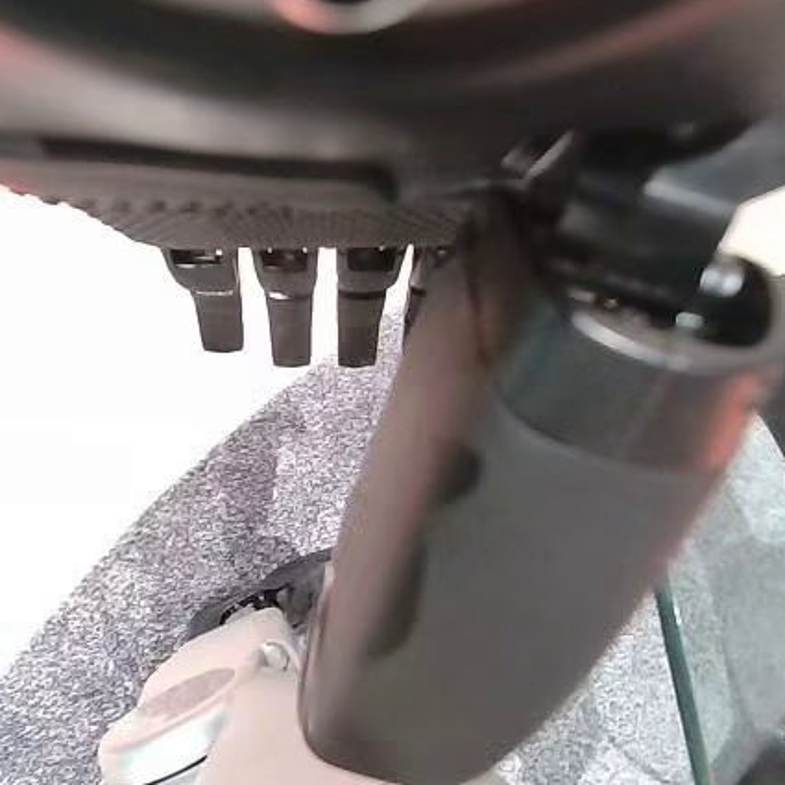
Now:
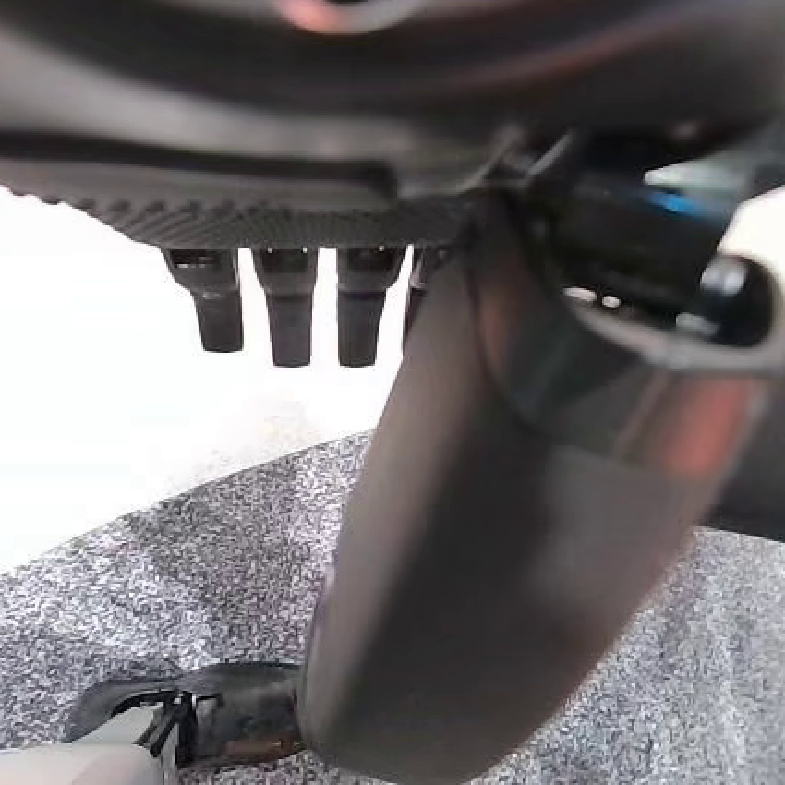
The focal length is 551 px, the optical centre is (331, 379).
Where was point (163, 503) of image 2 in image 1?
[190, 472]
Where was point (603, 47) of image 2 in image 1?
on the gripper
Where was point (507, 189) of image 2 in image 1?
on the gripper
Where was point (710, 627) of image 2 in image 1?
hidden
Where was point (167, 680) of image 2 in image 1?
[246, 590]
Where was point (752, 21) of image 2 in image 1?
on the gripper
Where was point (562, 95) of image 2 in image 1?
on the gripper
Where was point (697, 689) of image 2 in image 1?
hidden
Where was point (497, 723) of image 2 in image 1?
on the gripper
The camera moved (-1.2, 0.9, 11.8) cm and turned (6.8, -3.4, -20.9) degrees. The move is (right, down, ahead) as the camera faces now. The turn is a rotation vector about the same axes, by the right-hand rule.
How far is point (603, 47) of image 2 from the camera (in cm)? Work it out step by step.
Match in image 1: it moves with the camera, so can't triangulate
Depth: about 4.8 cm
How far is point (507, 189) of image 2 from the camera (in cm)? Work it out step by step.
Match in image 1: it moves with the camera, so can't triangulate
Depth: about 6.2 cm
